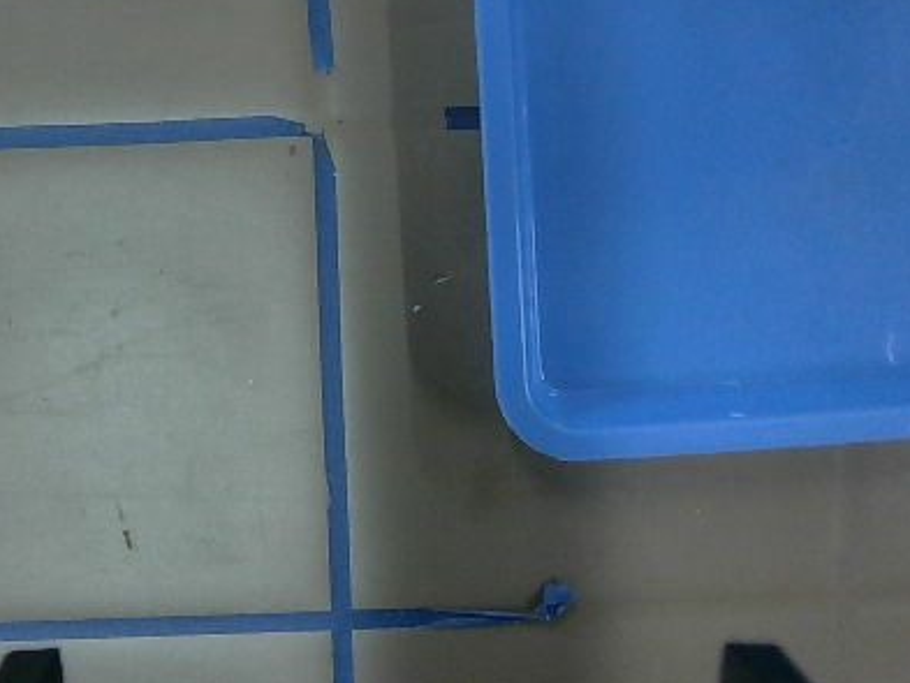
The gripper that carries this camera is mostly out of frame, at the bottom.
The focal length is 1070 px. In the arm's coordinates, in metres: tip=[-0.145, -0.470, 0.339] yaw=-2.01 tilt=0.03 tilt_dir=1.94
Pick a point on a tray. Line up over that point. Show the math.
Tray: pixel (762, 38)
Going straight down, the gripper lands at: (357, 300)
Error right in the image ≈ 0.182 m
Error up in the image ≈ 0.120 m
Image right, in the arm's axes = (cos(yaw), sin(yaw)) = (cos(-2.01), sin(-2.01)) = (-0.425, -0.905)
Image up, in the arm's axes = (-sin(yaw), cos(yaw)) = (0.905, -0.425)
Move = error right × image right + error up × image up = 0.182 × (-0.425, -0.905) + 0.120 × (0.905, -0.425) = (0.031, -0.216) m
New position = tip + move = (-0.145, -0.470) + (0.031, -0.216) = (-0.114, -0.686) m
Distance to move = √(0.031² + (-0.216)²) = 0.218 m
Lined up already (within 0.02 m)? 0.218 ≥ 0.02, so no
